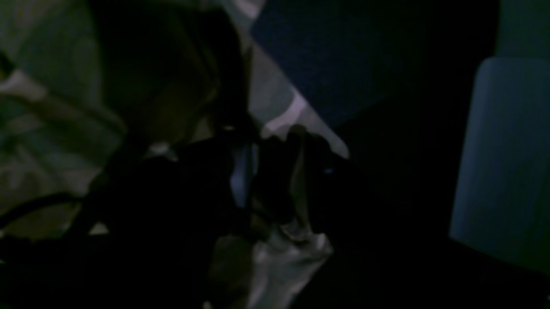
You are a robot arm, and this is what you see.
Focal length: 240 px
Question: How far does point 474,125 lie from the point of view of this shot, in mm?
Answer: Approximately 370 mm.

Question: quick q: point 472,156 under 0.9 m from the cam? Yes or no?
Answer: Yes

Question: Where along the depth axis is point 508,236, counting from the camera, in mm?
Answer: About 409 mm from the camera.

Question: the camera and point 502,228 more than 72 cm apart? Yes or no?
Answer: No

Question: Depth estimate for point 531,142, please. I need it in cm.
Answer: Around 34.7 cm.

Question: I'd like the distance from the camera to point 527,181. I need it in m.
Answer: 0.367 m, roughly.

